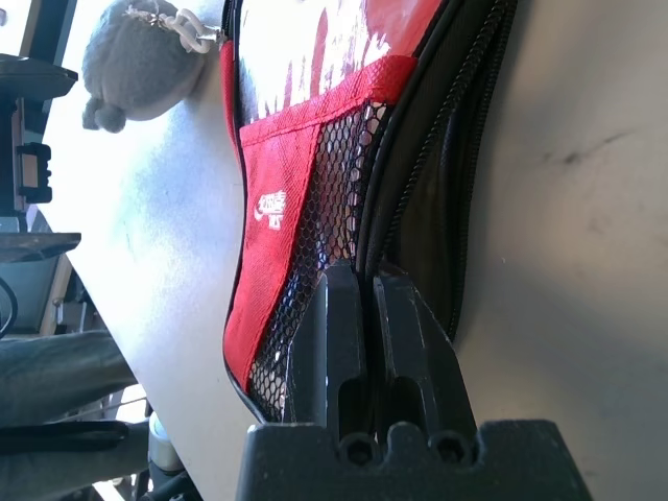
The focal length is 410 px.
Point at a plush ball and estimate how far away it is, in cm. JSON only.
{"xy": [138, 70], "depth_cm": 29.0}
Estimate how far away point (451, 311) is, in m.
0.139
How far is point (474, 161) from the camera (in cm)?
13.8
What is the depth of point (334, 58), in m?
0.169
